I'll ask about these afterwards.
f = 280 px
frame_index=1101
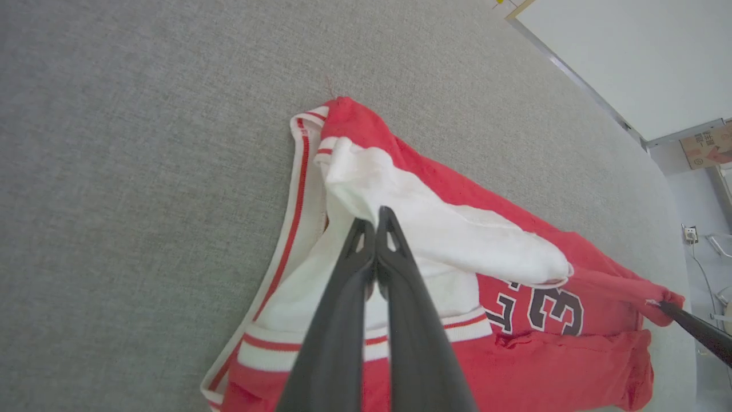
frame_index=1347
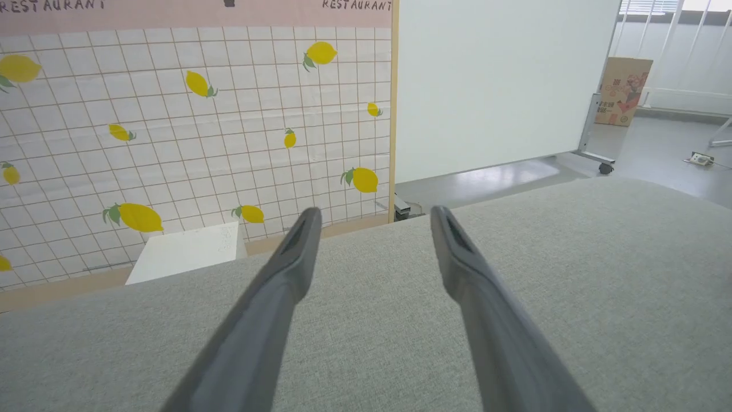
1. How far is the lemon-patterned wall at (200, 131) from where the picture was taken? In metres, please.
The scene depth at the lemon-patterned wall at (200, 131) is 0.647 m.
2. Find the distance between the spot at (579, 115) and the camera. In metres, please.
The distance from the camera to the spot at (579, 115) is 1.365 m.
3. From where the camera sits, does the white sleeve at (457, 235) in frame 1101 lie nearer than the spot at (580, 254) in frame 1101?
yep
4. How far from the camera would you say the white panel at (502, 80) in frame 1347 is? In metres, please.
From the lens, the white panel at (502, 80) in frame 1347 is about 1.113 m away.
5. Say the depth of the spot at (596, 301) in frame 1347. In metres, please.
Relative to the camera, the spot at (596, 301) in frame 1347 sits at a depth of 0.224 m.
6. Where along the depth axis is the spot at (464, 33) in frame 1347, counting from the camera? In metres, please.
Relative to the camera, the spot at (464, 33) in frame 1347 sits at a depth of 0.971 m.
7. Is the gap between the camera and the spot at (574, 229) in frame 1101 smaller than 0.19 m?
nope
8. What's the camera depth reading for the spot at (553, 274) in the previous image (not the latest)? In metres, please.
The estimated depth of the spot at (553, 274) in the previous image (not the latest) from the camera is 0.187 m.
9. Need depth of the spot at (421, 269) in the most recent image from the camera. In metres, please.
The z-distance from the camera to the spot at (421, 269) in the most recent image is 0.270 m.
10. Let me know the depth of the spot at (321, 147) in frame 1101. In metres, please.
The spot at (321, 147) in frame 1101 lies at roughly 0.153 m from the camera.
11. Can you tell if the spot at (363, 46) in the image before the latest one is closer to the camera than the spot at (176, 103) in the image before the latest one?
nope
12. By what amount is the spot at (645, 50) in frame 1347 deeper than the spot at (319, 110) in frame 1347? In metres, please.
Depth-wise, the spot at (645, 50) in frame 1347 exceeds the spot at (319, 110) in frame 1347 by 1.409 m.
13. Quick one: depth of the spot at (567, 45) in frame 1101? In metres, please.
The range from the camera to the spot at (567, 45) in frame 1101 is 1.021 m.
